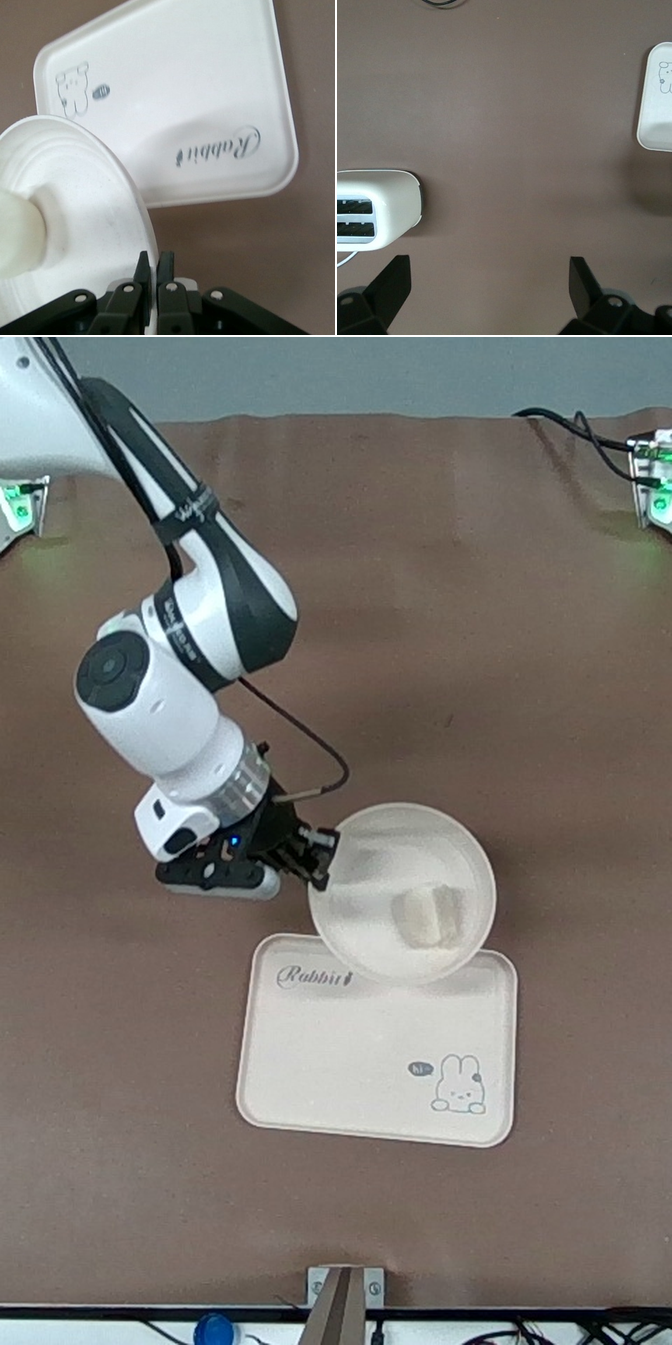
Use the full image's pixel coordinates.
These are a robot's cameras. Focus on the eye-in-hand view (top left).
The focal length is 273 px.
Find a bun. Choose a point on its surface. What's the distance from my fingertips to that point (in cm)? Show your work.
Where the fingertips would meet: pixel (157, 266), depth: about 16.4 cm
Bun: pixel (4, 236), depth: about 21.6 cm
Ahead = object depth - fingertip depth = 21.6 - 16.4 = 5.2 cm
Right of the fingertips: about -12.6 cm
Down from the fingertips: about -0.5 cm
Distance = sqrt(ahead^2 + right^2 + down^2) = sqrt(5.2^2 + (-12.6)^2 + (-0.5)^2) = 13.6 cm
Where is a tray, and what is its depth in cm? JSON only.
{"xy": [179, 88], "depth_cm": 27.8}
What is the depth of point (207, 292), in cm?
11.4
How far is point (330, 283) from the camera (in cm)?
22.0
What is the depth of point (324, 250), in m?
0.222
